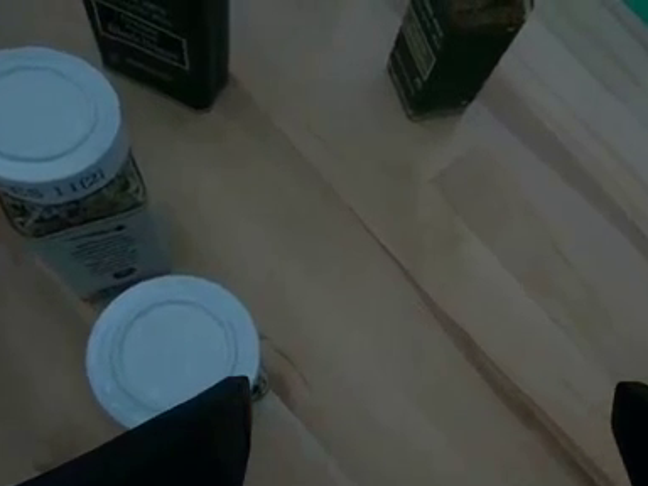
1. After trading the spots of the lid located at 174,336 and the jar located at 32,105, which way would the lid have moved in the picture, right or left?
left
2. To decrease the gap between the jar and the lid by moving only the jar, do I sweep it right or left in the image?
right
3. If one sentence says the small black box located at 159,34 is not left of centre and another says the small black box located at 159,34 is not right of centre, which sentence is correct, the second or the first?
the second
